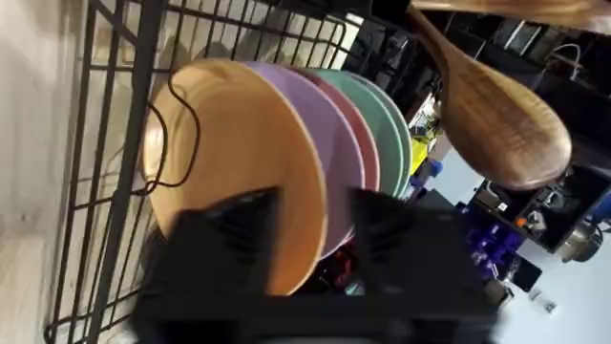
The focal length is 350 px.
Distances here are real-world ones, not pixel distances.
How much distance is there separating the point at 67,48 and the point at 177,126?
0.283ft

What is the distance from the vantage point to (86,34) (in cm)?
21.0

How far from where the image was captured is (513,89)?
8.25 inches

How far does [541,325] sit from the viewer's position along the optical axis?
12.559 feet

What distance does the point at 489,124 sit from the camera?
19.5cm

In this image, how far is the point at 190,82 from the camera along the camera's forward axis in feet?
0.83

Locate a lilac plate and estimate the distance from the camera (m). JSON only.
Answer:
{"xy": [328, 143], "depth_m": 0.264}

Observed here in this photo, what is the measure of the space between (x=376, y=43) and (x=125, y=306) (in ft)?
8.07

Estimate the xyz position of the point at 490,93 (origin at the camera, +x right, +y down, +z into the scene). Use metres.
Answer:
(0.106, -0.043, 0.205)

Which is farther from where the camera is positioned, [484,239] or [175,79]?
[484,239]

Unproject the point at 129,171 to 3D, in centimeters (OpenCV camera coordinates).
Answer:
(-8.8, 0.2, 17.0)

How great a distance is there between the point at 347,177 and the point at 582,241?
415.5cm

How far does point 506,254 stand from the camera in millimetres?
3905

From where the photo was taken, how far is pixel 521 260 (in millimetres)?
3853

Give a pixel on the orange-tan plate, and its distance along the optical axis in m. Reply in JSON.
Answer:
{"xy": [229, 163], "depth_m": 0.269}

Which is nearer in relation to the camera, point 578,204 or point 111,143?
point 111,143

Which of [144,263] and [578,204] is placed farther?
[578,204]

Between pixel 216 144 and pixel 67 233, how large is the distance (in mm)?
142

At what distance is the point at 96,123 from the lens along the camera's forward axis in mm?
254

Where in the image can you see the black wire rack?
(115, 143)
